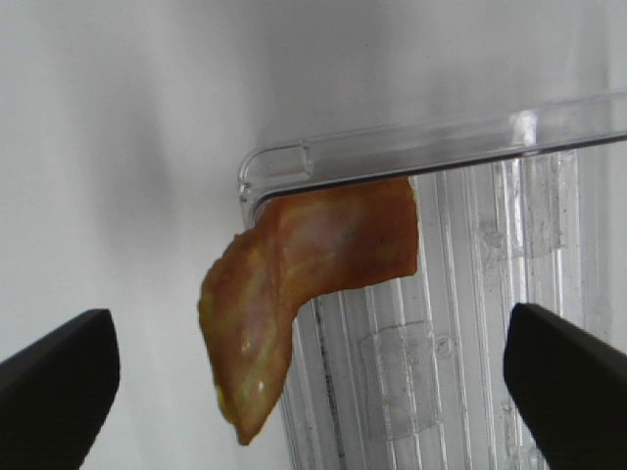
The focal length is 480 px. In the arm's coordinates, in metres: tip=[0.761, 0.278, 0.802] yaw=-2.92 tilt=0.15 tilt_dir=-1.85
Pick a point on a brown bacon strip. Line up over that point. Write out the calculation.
Brown bacon strip: pixel (325, 240)
Where the gripper would land: (297, 264)
Error right in the picture ~ 0.011 m
Error up in the picture ~ 0.007 m
Picture right, in the arm's axes = (cos(yaw), sin(yaw)) = (cos(-2.92), sin(-2.92)) = (-0.976, -0.220)
Picture up, in the arm's axes = (-sin(yaw), cos(yaw)) = (0.220, -0.976)
Move = error right * picture right + error up * picture up = 0.011 * (-0.976, -0.220) + 0.007 * (0.220, -0.976) = (-0.009, -0.009) m
Goal = tip + move = (0.761, 0.278) + (-0.009, -0.009) = (0.752, 0.269) m
Distance to move = sqrt((-0.009)**2 + (-0.009)**2) = 0.013 m
Lined up already (within 0.02 m)? 0.013 < 0.02, so yes
